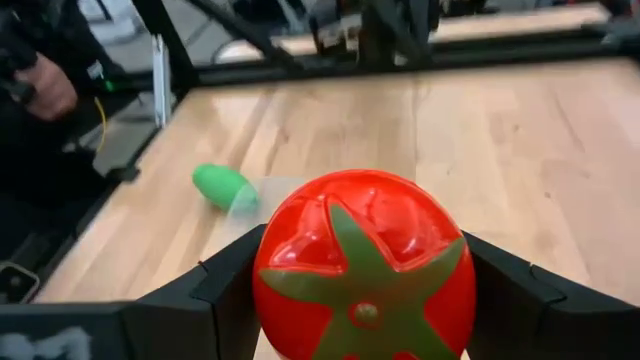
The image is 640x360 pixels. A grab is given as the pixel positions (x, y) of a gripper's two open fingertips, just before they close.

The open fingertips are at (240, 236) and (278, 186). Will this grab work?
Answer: No

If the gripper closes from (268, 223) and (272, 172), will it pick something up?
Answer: No

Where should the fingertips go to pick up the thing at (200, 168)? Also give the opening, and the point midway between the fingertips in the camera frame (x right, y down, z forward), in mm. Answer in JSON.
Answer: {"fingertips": [[191, 200], [259, 179]], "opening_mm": 88, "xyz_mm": [-120, 12, 401]}

